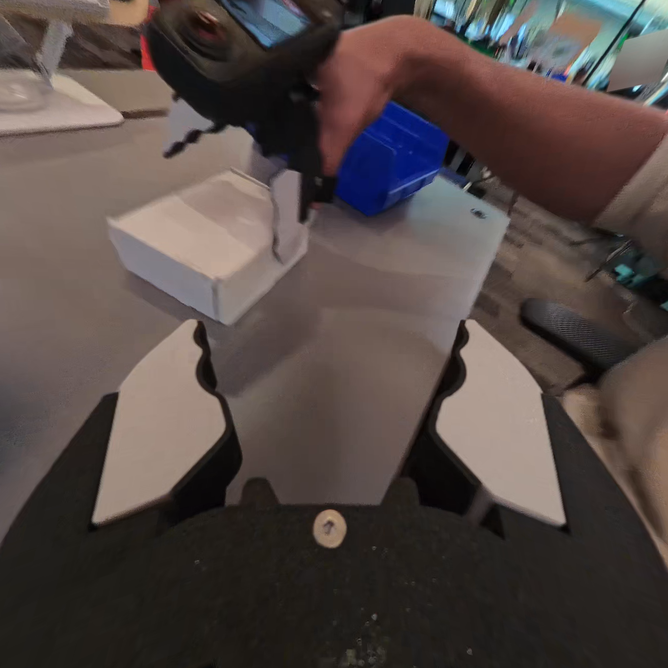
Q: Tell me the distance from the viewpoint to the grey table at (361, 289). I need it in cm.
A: 34.2
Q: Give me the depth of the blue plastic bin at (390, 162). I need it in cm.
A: 37.3
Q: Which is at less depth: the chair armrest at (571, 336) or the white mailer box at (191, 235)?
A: white mailer box
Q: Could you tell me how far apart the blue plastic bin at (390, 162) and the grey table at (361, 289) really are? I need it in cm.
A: 18.1
